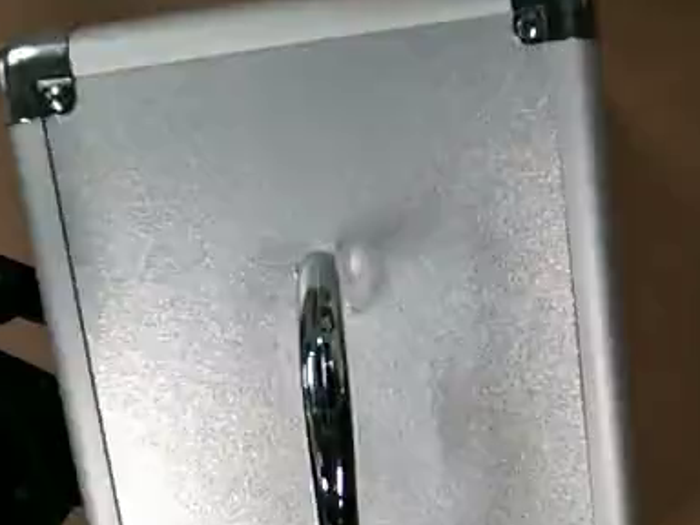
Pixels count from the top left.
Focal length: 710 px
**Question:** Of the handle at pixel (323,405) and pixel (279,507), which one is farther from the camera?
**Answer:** pixel (279,507)

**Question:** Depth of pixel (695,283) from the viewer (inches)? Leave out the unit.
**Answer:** 12.2

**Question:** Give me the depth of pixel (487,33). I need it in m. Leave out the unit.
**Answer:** 0.178

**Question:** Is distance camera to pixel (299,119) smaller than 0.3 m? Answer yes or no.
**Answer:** Yes

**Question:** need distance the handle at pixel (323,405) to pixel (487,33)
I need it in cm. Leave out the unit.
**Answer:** 10.0

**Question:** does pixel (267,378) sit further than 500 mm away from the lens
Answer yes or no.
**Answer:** No

